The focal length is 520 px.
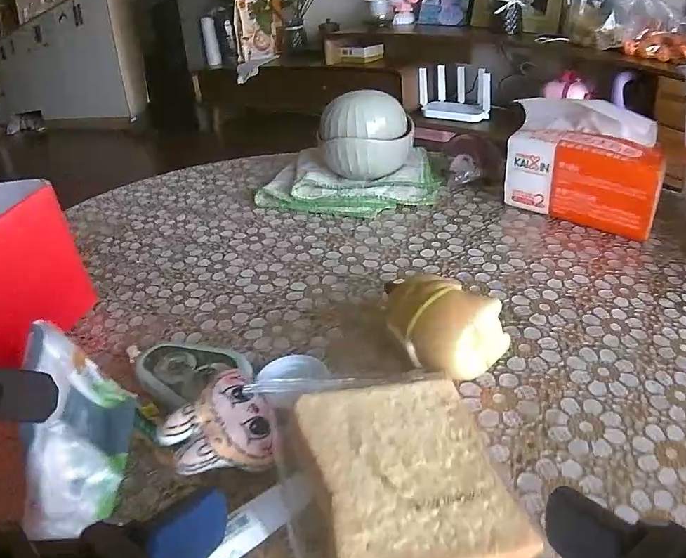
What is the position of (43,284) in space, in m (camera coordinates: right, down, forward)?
(-0.212, -0.004, 0.328)

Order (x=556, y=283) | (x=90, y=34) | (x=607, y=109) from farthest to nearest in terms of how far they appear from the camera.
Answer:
(x=90, y=34) → (x=607, y=109) → (x=556, y=283)

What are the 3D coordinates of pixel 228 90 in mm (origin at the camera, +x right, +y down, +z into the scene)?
(-519, -860, 2224)

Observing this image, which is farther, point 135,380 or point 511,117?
point 511,117

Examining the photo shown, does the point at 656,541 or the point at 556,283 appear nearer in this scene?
the point at 656,541

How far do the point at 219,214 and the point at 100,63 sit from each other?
2.934m

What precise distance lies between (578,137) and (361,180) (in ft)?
0.642

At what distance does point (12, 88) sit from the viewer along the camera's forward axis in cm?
382.4

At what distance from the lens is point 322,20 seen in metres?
2.107

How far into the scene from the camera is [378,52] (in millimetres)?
1784

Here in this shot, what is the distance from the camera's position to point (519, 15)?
1476 millimetres

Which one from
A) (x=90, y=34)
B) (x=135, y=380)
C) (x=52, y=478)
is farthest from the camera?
(x=90, y=34)

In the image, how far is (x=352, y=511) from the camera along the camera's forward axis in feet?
0.566

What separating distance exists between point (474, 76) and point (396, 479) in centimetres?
175.1

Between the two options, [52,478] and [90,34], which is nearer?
[52,478]

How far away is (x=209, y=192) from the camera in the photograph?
1.758ft

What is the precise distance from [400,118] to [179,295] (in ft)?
0.807

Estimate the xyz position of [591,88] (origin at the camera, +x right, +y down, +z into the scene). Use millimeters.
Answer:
(722, -605, 1384)

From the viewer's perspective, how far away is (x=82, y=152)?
2.710 meters

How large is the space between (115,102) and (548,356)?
3199 mm

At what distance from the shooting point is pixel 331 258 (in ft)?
1.276

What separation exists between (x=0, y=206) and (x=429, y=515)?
411 mm

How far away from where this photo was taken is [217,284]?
0.380 m
